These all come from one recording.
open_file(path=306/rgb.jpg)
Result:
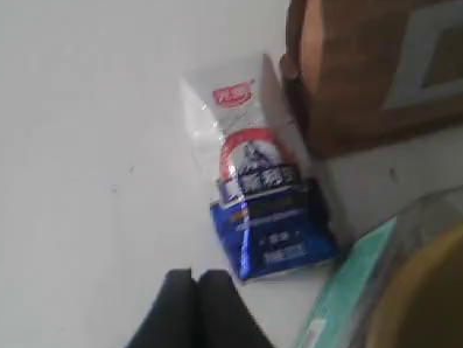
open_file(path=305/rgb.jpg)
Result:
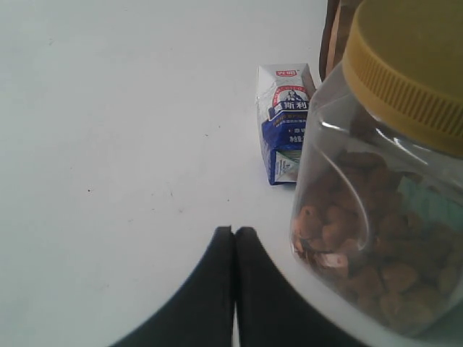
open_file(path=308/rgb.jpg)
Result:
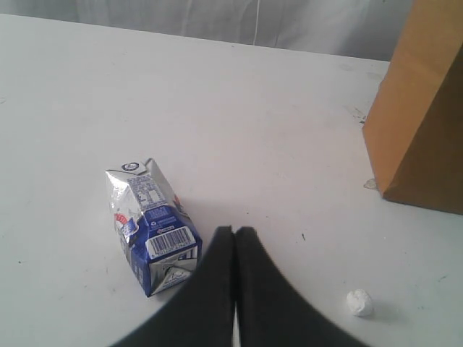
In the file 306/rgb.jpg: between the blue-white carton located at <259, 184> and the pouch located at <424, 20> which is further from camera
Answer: The blue-white carton
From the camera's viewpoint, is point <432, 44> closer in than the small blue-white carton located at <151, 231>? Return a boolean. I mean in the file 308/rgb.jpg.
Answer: False
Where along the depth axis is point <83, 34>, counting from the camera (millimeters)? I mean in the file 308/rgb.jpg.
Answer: Around 650 millimeters
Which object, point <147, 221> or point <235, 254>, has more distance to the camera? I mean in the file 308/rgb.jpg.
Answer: Point <147, 221>
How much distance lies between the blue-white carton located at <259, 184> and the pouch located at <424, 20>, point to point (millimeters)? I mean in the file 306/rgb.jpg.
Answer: Around 92 millimeters
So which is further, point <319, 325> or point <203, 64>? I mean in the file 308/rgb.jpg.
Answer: Point <203, 64>
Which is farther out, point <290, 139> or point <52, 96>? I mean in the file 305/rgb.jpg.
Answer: Point <52, 96>
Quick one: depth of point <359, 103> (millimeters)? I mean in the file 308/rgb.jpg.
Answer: Around 568 millimeters
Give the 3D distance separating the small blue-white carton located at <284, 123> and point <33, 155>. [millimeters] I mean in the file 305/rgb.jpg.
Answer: Around 216 millimeters
